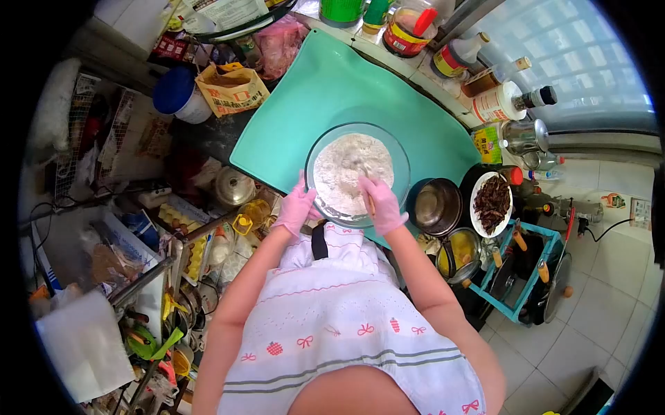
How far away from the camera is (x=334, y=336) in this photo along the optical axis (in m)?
0.206

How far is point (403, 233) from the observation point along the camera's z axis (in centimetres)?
45.9

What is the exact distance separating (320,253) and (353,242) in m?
0.093

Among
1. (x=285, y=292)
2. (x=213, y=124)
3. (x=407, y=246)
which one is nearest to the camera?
(x=285, y=292)

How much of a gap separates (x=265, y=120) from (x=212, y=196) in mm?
716

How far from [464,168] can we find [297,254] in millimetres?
621

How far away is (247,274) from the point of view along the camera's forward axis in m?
0.352

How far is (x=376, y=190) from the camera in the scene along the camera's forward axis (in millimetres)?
460

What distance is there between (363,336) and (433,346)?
0.283ft

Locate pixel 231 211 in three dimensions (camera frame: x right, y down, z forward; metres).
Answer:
(-0.613, -0.024, 1.044)

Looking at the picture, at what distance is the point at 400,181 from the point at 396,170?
1.39 inches

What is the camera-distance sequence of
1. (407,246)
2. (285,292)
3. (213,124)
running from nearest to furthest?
(285,292)
(407,246)
(213,124)

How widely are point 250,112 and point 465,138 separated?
68.7 cm

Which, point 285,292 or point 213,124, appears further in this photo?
point 213,124

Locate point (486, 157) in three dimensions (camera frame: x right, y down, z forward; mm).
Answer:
(443, -182, 545)

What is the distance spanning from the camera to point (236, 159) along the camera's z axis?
555 millimetres

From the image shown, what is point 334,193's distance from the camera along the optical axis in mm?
586

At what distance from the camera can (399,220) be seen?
46.3 cm

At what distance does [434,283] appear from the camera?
404mm

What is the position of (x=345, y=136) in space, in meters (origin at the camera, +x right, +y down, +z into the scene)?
(0.003, -0.209, 0.536)

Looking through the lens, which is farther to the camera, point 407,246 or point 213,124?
point 213,124

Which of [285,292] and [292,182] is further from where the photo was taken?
[292,182]

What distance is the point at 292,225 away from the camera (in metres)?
0.415
